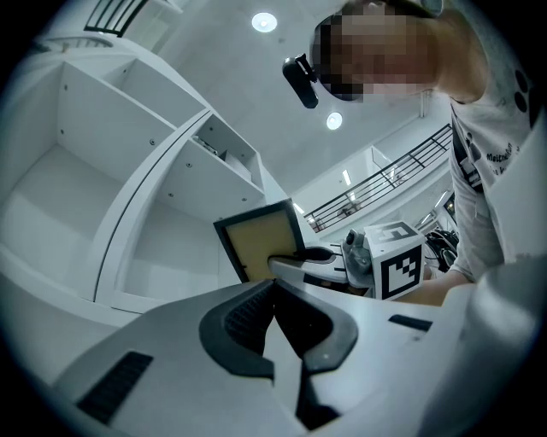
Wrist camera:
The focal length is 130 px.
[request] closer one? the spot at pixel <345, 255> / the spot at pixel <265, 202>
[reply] spot at pixel <345, 255>
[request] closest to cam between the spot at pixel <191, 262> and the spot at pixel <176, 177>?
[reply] spot at pixel <176, 177>
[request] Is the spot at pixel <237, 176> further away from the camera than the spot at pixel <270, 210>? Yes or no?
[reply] yes
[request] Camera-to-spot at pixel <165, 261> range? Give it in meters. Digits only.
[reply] 0.283
